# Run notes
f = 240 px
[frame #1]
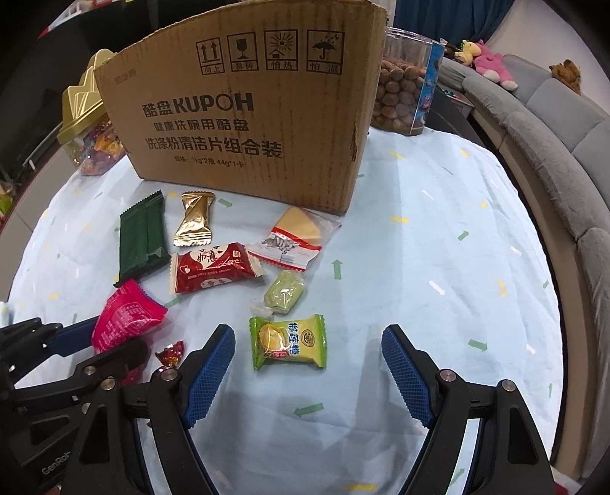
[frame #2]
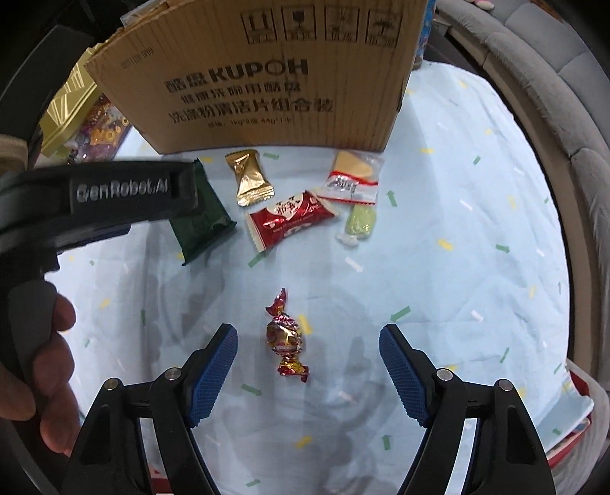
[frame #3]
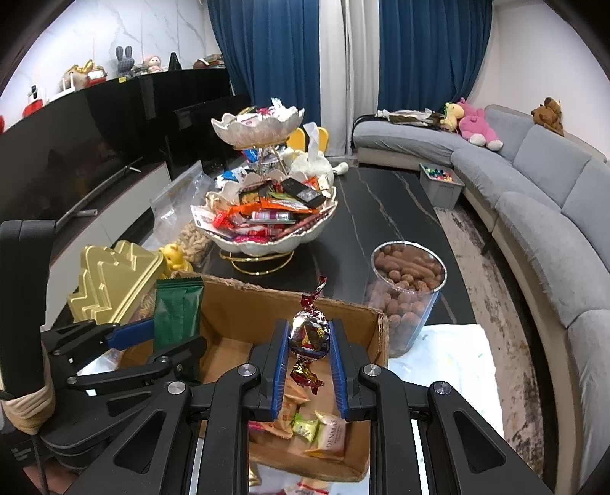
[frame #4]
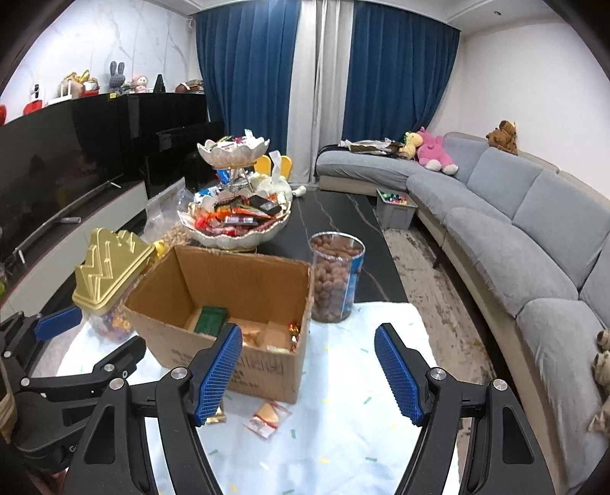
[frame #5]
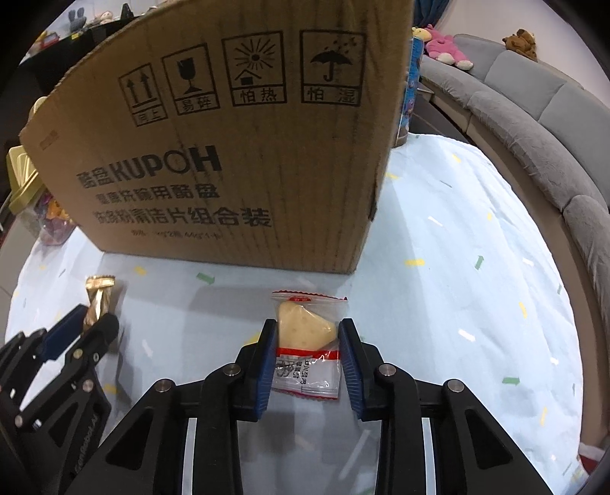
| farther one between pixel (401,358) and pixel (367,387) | pixel (401,358) |
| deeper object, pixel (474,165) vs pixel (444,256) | pixel (474,165) |
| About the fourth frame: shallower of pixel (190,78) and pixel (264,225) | pixel (264,225) |
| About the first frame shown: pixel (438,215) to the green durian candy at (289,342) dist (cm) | 16.3 |
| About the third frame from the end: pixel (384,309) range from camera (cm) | 26.6 |
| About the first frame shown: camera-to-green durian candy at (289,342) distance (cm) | 11.7 |
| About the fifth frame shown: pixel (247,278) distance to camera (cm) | 15.0 |
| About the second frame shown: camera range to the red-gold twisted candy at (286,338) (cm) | 14.3 |
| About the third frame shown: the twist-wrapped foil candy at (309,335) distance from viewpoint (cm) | 11.5 |
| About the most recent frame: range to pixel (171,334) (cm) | 12.8 |
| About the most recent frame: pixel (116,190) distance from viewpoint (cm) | 9.2 |
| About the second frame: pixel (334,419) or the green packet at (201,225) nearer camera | pixel (334,419) |
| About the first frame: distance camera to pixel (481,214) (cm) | 18.6 |
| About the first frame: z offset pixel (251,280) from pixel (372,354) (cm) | 2.4 |
